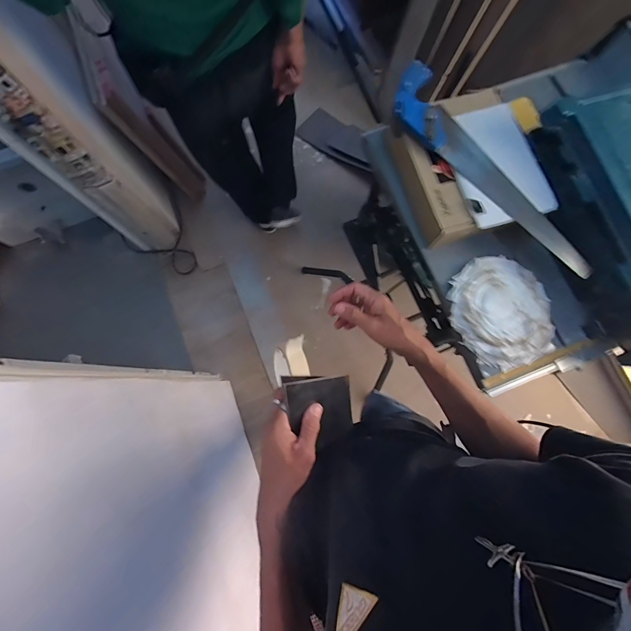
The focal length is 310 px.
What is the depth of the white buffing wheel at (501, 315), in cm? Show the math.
Edges: (491, 256), (491, 376)
Actual size ≈ 22.7 cm
Apparent size = 376 - 256 = 120 px
Distance = focal length · actual size / apparent size = 310 · 22.7 / 120 = 58.6 cm
